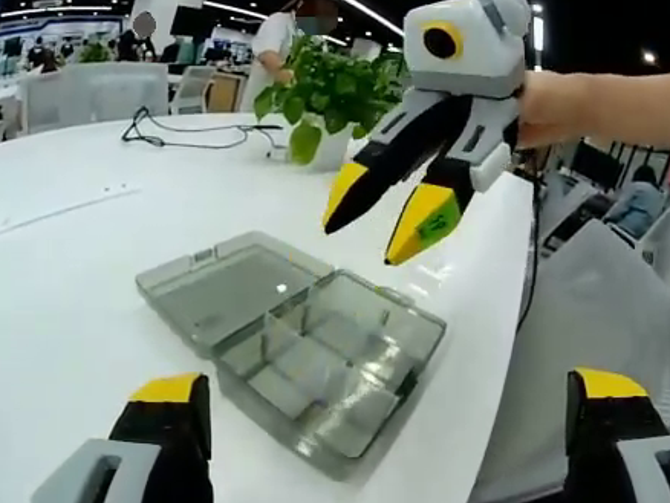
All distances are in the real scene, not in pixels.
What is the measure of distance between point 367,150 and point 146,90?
1162 millimetres

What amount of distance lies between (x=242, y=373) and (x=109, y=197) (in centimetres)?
37.9

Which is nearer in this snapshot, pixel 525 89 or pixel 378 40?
pixel 525 89

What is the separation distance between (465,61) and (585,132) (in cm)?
14.7

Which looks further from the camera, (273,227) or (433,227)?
(273,227)

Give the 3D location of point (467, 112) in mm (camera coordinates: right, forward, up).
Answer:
(89, 194, 97)

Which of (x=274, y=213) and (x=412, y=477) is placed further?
(x=274, y=213)

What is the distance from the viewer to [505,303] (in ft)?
1.323

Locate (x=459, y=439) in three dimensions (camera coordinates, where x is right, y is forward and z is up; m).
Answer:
(0.092, 0.211, -0.152)

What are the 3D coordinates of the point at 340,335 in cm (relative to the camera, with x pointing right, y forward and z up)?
(0.4, 29.7, -7.9)

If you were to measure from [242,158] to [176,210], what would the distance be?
311mm

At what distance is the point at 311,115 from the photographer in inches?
25.68

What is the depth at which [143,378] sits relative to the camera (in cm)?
20.3

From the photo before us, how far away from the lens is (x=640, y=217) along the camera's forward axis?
1.511 m

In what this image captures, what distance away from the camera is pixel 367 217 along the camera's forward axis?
0.562m

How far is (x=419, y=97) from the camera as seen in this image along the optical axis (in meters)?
0.211

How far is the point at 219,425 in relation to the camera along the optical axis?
0.627 ft

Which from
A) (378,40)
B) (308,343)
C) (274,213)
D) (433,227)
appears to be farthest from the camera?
(378,40)

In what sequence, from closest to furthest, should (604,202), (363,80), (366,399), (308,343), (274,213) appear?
(366,399) → (308,343) → (274,213) → (363,80) → (604,202)

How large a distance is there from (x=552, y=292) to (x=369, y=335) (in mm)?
285

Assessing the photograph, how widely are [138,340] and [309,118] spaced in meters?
0.566

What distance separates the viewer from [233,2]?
4.118m

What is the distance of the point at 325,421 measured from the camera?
214 millimetres
